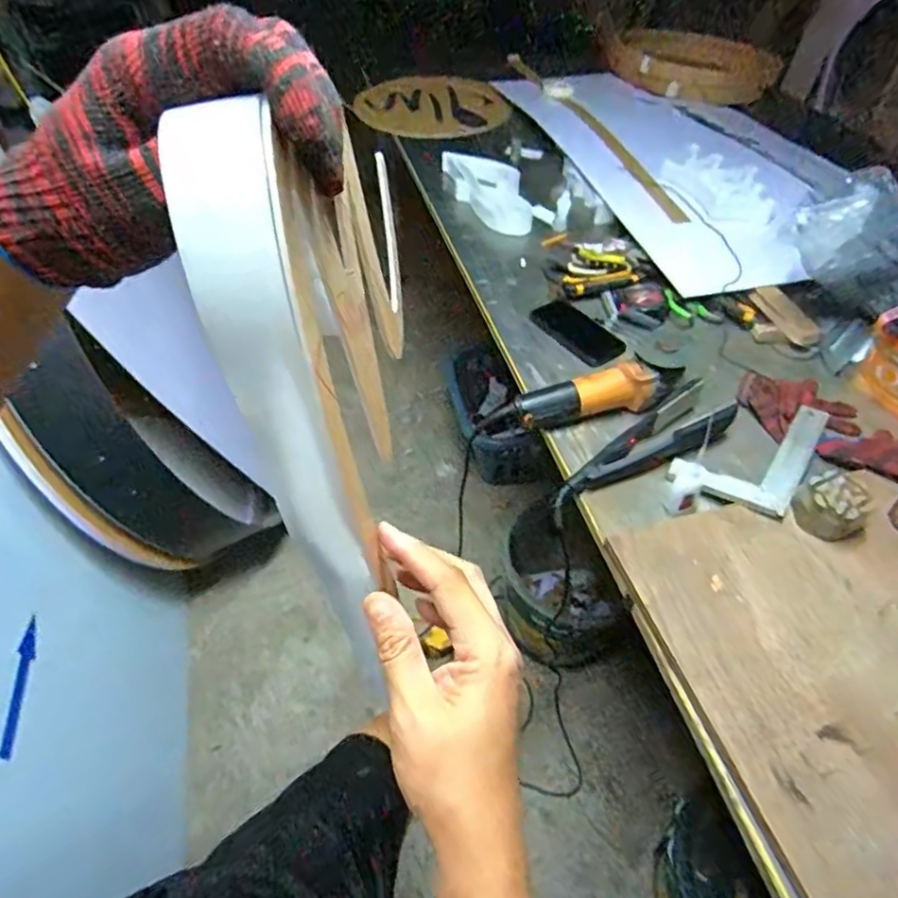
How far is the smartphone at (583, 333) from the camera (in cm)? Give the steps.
Edges: (541, 305), (614, 360)
Physical size parallel to the image plane ~ 15.9 cm
Size in pixels = sqrt((614 - 541)**2 + (360 - 305)**2) = 91 px
Focal length ~ 610 px
Distance = focal length * physical size / size in pixels = 610 * 15.9 / 91 = 106.6 cm
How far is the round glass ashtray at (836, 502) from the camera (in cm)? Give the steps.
Edges: (791, 506), (871, 506)
Physical size parallel to the image plane ~ 9.9 cm
Size in pixels = 871 - 791 = 80 px
Distance = focal length * physical size / size in pixels = 610 * 9.9 / 80 = 75.5 cm
